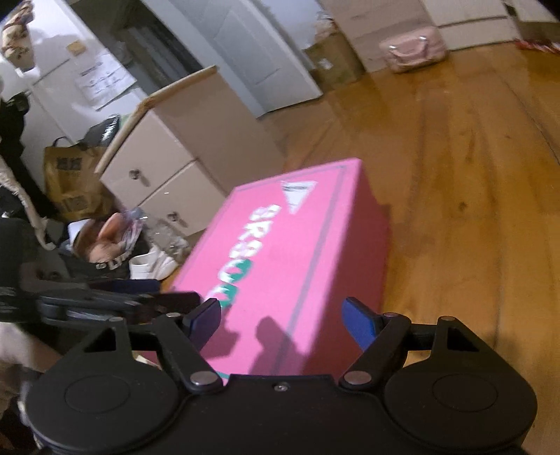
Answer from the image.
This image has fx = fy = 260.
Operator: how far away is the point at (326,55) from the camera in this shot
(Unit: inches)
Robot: About 40.3 inches
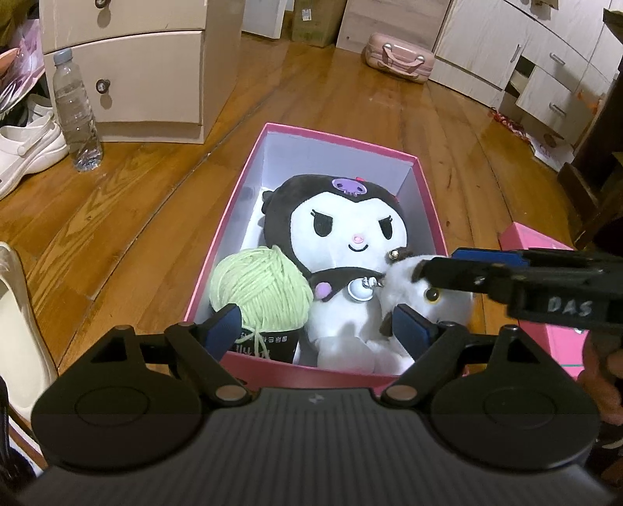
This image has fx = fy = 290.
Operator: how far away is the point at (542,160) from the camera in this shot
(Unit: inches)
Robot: About 33.9 inches
